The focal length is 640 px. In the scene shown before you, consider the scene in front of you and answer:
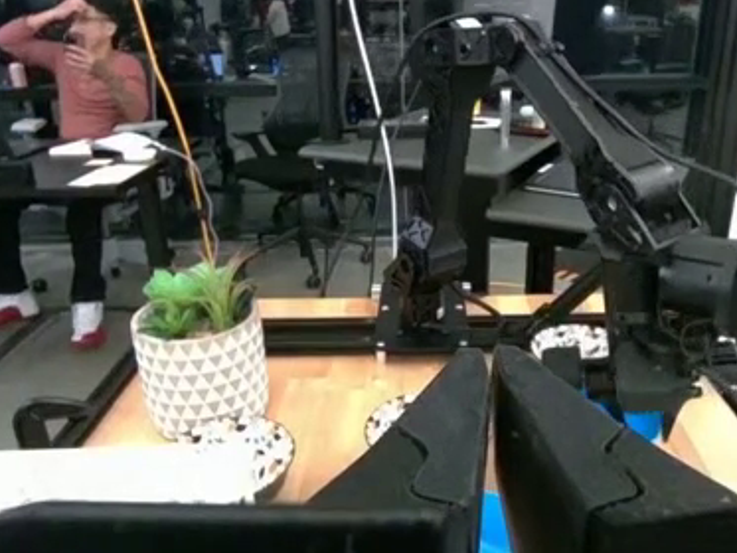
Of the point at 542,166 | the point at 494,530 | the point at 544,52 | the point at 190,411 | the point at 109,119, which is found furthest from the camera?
the point at 109,119

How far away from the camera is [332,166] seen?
133.6 cm

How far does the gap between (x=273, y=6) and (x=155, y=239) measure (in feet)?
5.037

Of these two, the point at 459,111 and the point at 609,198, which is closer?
the point at 609,198

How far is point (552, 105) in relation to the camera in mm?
587

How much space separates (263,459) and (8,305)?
2633 mm

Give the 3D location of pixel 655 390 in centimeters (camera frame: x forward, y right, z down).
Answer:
(52.4, 24.4, 9.7)

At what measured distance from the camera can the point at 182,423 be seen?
0.699 metres

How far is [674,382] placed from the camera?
524mm

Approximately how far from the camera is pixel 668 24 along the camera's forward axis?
3.138 meters

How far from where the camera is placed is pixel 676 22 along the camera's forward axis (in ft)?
10.276

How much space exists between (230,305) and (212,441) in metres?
0.139

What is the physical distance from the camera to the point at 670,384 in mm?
523

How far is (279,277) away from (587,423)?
309.0cm

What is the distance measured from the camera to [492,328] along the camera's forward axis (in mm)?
860

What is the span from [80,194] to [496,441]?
81.80 inches

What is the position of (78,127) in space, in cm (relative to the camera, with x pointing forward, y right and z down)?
(257.0, -111.2, -57.8)

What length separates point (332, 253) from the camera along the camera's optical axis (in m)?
3.274

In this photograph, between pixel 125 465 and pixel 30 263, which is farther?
pixel 30 263

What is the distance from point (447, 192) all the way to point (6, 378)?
7.704 ft

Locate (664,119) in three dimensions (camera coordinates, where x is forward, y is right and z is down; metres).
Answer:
(3.241, 1.578, -0.837)

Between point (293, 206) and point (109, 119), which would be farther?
point (293, 206)

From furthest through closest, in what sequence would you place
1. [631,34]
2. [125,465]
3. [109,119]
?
[631,34] > [109,119] > [125,465]
